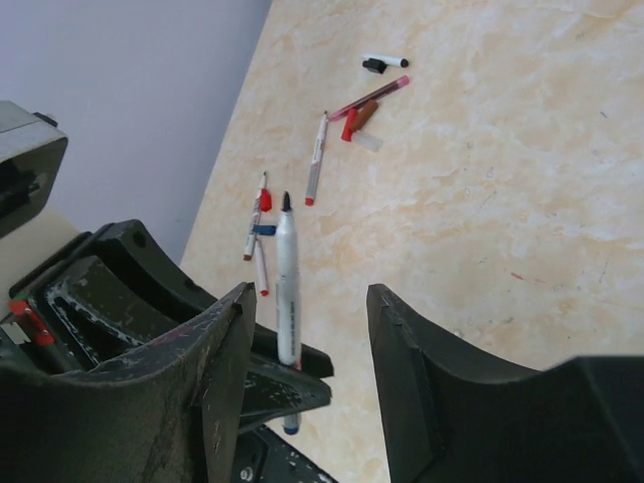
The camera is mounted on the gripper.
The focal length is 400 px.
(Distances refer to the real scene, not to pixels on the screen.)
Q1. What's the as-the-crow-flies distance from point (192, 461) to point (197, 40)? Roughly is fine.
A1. roughly 0.80 metres

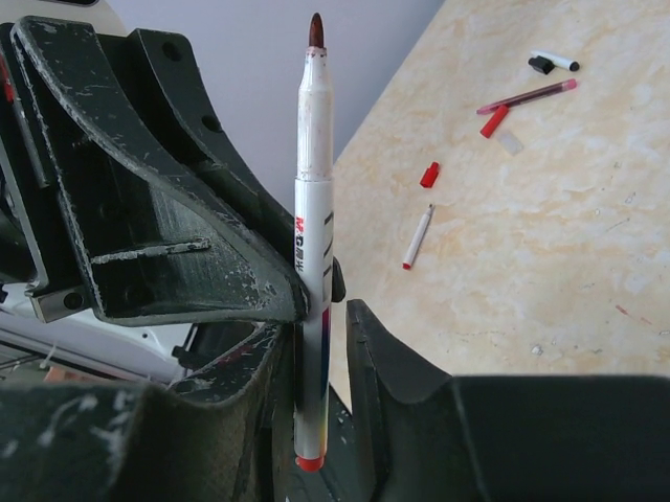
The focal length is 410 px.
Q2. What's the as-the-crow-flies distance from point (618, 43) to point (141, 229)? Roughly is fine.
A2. roughly 0.49 metres

